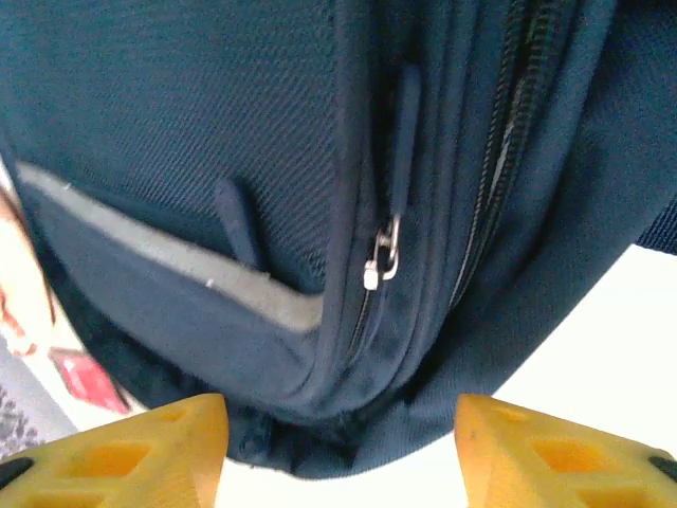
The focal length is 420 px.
**Question:** Estimate the true distance between the surface at column 543, row 392 and the surface at column 607, row 36.
**Answer:** About 15.0cm

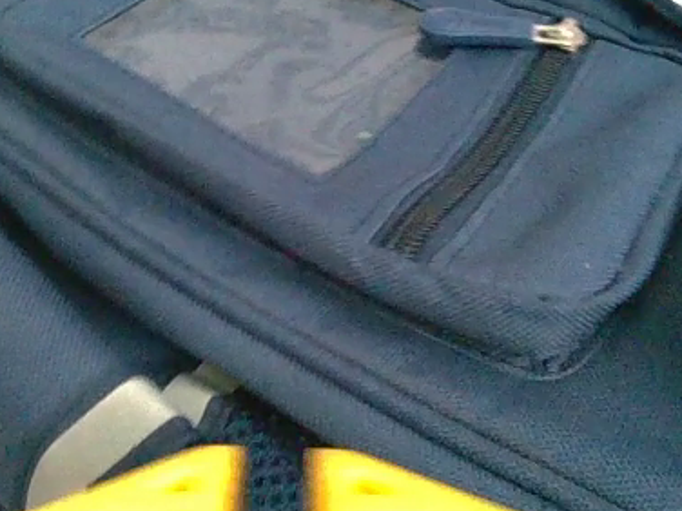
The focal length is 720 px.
**Question:** Estimate the true distance between the surface at column 543, row 153 and the surface at column 249, row 178.
**Answer:** About 7.0cm

